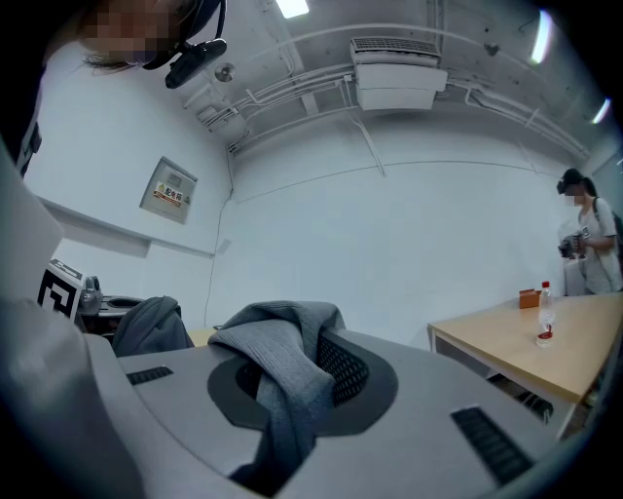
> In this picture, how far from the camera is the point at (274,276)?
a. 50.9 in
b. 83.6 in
a
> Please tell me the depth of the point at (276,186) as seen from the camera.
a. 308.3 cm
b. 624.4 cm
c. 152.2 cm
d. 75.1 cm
c
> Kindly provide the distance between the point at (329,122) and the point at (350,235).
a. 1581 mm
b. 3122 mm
a
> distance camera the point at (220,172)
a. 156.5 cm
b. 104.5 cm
a
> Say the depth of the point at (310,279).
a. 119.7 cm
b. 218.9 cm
a
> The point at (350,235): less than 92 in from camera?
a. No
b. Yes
b
